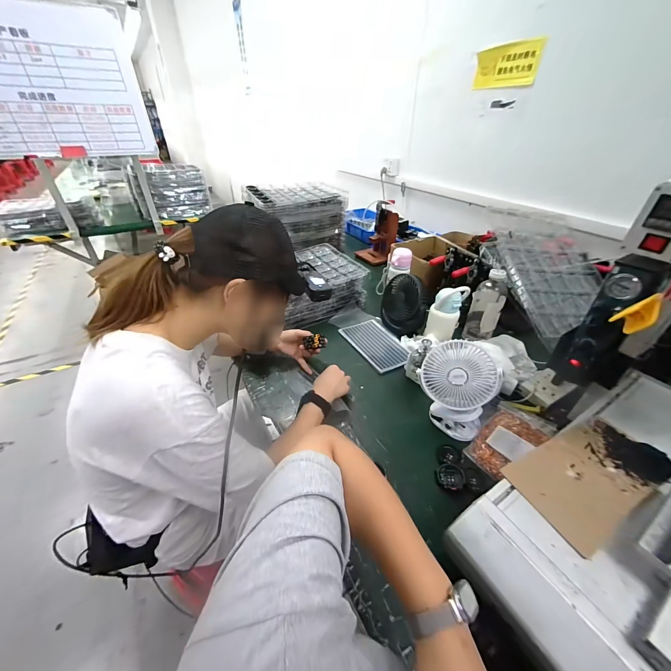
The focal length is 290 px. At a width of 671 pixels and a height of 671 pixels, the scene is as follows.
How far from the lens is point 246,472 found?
0.482 metres

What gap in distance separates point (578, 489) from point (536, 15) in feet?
4.675

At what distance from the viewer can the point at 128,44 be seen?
4.867 feet

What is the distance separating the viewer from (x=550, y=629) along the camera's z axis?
1.035 feet

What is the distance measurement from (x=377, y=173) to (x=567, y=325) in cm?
152.7

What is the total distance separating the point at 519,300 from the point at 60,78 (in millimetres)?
2215

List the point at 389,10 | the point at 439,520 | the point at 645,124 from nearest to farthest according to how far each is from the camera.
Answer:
1. the point at 439,520
2. the point at 645,124
3. the point at 389,10

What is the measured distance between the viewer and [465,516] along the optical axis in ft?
1.291

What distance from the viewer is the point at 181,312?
482 mm

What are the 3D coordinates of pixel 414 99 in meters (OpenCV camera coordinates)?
(0.390, -1.158, 1.429)

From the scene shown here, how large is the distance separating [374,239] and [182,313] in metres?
1.132

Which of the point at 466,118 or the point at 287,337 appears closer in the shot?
the point at 287,337

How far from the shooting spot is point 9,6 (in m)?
1.246

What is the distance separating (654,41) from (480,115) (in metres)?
0.549

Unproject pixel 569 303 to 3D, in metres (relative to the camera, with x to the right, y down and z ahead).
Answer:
(0.633, -0.087, 0.787)

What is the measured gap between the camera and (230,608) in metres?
0.192

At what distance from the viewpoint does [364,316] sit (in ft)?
3.418

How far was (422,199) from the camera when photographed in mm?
1508

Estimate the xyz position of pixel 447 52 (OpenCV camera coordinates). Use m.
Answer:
(0.477, -1.207, 1.240)

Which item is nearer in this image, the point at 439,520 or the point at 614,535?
the point at 614,535

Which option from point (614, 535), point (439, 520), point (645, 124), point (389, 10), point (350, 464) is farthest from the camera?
point (389, 10)

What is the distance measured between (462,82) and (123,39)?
165.2cm

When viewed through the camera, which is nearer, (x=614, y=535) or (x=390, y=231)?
(x=614, y=535)
